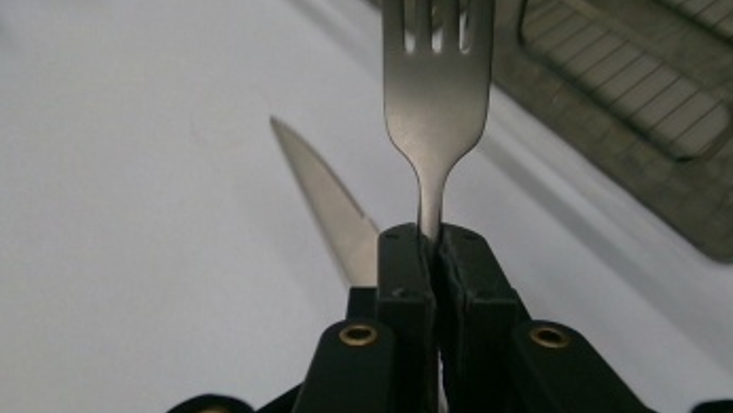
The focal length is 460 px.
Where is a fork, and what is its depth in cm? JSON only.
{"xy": [435, 73], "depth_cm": 10.2}
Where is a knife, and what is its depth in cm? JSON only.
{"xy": [348, 229], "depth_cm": 19.0}
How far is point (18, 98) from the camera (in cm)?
23.9
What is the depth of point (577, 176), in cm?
19.4
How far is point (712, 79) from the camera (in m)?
0.131
